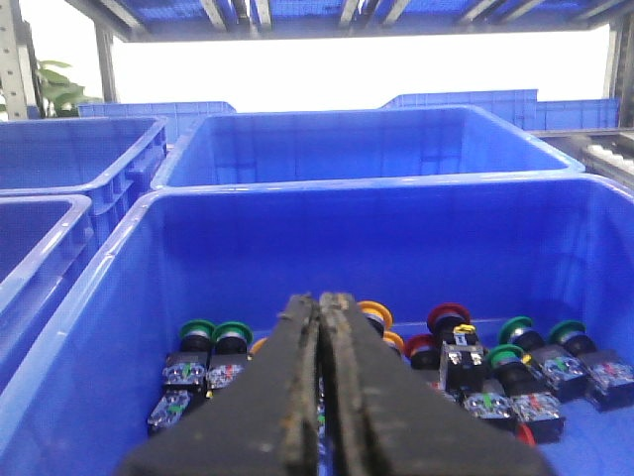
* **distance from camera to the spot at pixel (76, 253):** 0.40 m
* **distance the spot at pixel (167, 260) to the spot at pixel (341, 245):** 0.16 m
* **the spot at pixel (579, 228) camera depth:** 0.46 m
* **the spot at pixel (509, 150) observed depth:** 0.60 m
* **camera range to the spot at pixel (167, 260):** 0.44 m
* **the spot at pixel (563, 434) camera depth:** 0.38 m
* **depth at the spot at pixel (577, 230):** 0.46 m
